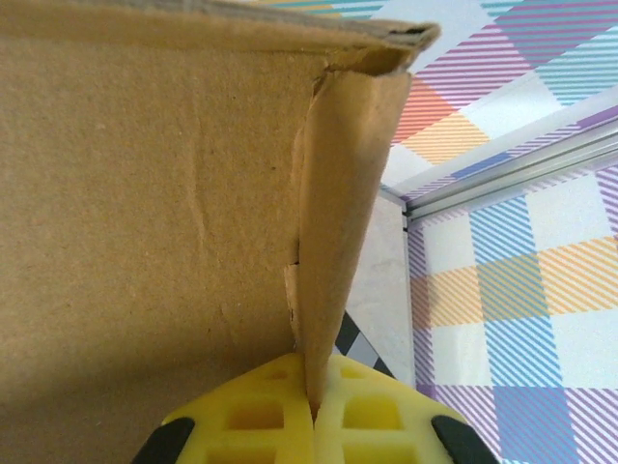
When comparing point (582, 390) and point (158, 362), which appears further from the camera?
point (582, 390)

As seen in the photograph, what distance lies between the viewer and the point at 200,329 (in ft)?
0.306

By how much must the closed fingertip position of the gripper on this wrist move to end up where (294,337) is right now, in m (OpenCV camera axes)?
(-0.004, -0.008, 0.005)

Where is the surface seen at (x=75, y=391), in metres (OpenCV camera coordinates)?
(-0.055, 0.038, 0.091)

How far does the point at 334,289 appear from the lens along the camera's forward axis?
0.070 m

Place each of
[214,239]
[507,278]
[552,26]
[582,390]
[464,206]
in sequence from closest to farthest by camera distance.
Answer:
[214,239] < [552,26] < [582,390] < [507,278] < [464,206]

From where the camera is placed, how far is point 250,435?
59mm

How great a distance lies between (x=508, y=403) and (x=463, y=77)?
0.419 meters

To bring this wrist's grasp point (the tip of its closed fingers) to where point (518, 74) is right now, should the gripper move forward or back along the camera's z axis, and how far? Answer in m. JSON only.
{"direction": "forward", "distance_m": 0.315}

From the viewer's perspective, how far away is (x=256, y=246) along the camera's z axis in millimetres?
89

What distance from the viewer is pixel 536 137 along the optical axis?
50.7 centimetres

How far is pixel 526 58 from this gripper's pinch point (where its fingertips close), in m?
0.430

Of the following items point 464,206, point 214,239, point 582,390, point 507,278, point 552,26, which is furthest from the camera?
point 464,206

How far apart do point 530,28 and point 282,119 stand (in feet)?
1.284

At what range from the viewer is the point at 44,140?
0.232ft

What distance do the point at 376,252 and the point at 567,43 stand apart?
32.3 centimetres

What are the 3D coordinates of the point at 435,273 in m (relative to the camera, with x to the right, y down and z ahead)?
(0.221, 0.067, 0.643)

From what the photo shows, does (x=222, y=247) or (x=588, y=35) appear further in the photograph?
(x=588, y=35)

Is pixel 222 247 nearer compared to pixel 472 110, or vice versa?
pixel 222 247

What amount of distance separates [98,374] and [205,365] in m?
0.025

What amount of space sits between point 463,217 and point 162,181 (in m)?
0.625

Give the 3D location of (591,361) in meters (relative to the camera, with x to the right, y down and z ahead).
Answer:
(0.342, 0.152, 0.448)

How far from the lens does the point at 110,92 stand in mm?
70

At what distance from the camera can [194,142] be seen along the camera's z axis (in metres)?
0.077

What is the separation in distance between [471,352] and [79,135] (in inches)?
23.64

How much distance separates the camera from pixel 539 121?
1.561 feet

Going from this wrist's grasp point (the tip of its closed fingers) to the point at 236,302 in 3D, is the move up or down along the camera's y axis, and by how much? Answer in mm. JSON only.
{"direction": "up", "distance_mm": 18}
